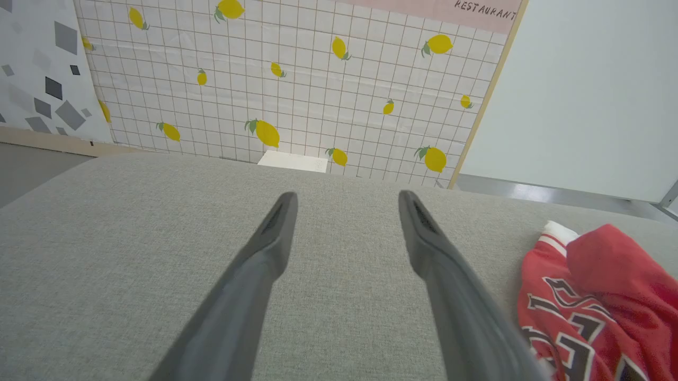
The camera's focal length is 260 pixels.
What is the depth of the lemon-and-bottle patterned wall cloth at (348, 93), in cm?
84.0
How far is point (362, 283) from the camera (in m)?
0.23
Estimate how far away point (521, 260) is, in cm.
27.9
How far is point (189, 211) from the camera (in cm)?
27.7
